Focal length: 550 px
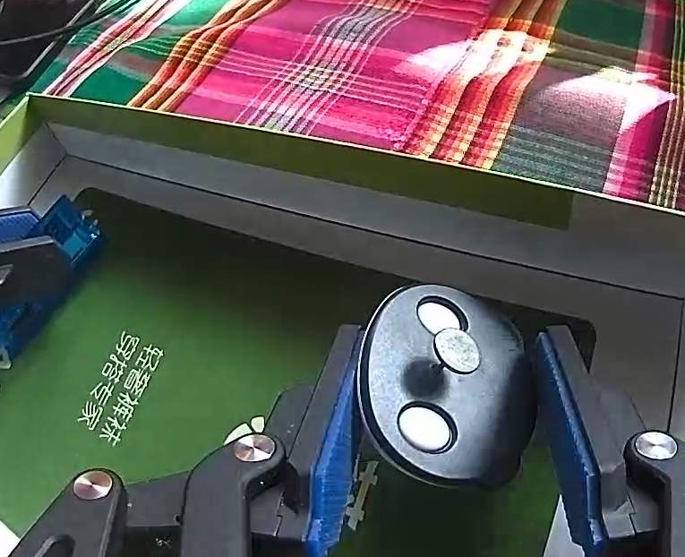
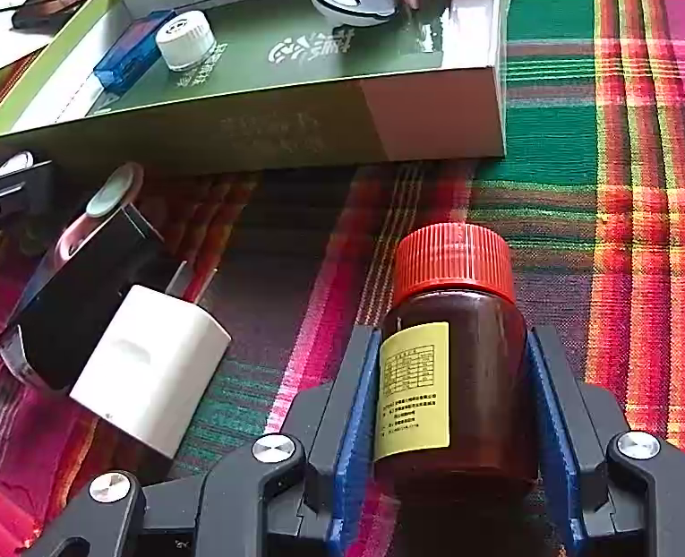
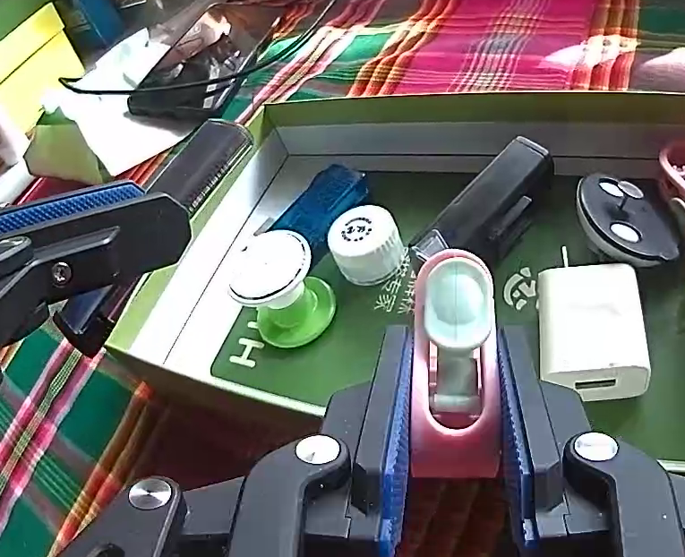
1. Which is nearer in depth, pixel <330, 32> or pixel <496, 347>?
pixel <496, 347>
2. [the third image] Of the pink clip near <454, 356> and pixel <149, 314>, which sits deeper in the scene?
pixel <149, 314>
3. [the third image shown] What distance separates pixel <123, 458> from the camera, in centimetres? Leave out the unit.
21.2
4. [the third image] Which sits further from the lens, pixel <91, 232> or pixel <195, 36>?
pixel <195, 36>
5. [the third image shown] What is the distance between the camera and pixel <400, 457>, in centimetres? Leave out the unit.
8.9
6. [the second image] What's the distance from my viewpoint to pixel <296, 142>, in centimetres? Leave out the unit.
17.5
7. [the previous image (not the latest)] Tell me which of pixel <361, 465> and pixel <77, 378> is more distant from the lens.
pixel <77, 378>
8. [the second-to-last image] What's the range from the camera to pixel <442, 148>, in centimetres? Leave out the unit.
16.4
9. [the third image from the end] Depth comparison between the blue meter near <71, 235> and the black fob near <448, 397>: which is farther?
blue meter
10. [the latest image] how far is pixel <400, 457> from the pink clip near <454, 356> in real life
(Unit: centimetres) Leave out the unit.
2.9
